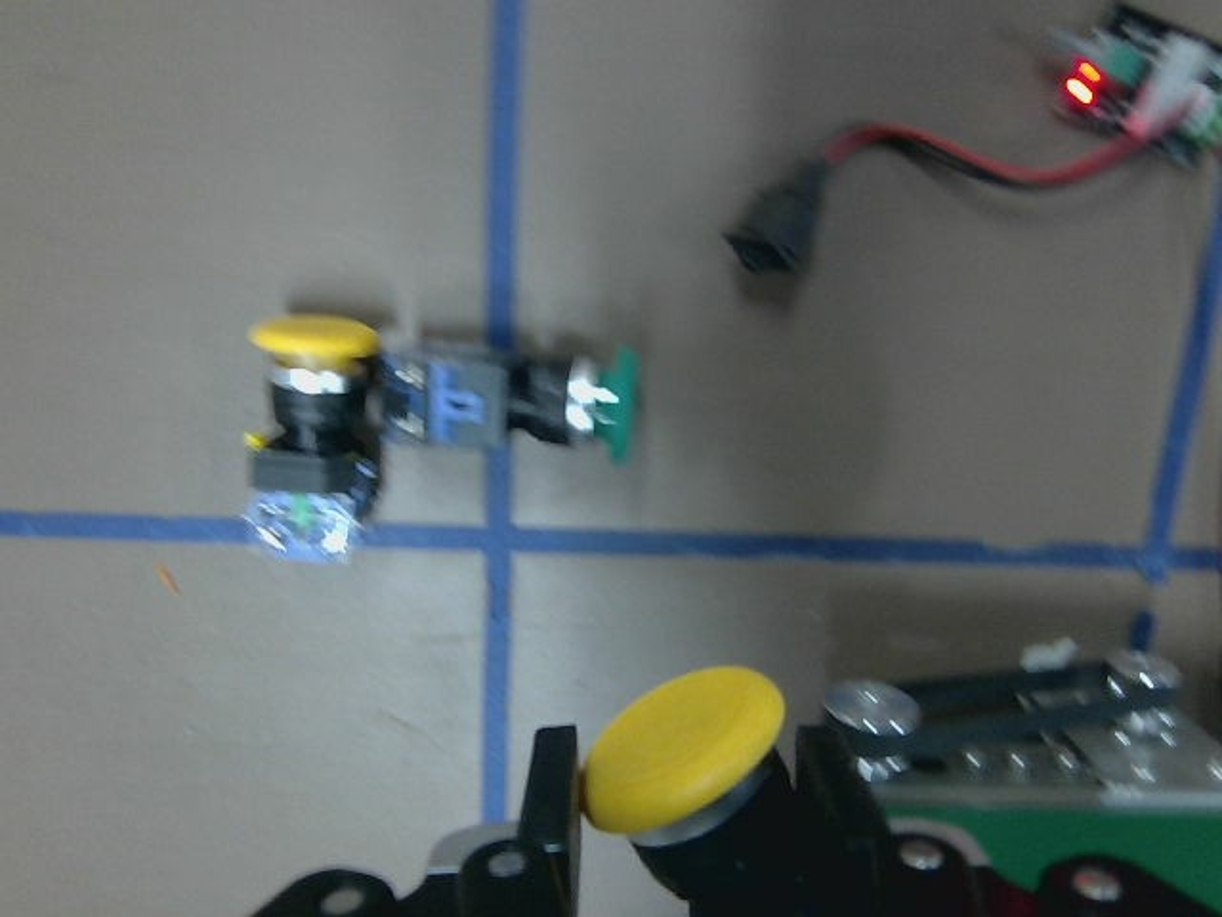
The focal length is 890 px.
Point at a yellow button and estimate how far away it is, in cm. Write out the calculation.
Position in the image: (697, 734)
Edge pixels: (584, 806), (776, 688)
Span in pixels = √((776 − 584)² + (806 − 688)²) = 225 px
Real span ≈ 3.6 cm
Depth = focal length × real span / span in pixels = 890 × 3.6 / 225 = 14.2 cm
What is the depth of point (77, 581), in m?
0.324
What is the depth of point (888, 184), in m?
0.290
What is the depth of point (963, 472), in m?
0.315
